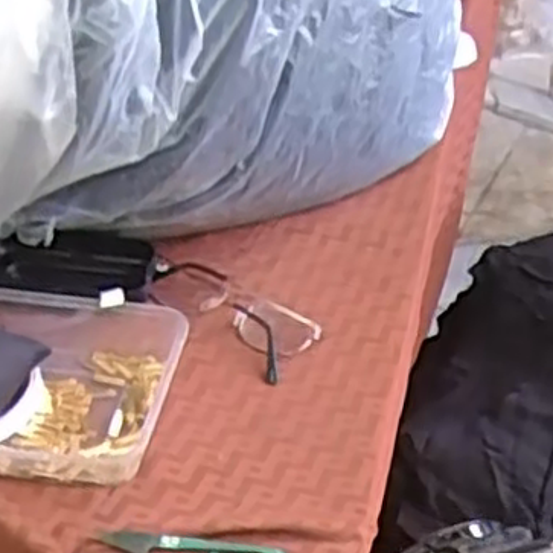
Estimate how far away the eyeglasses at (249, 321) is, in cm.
61.6
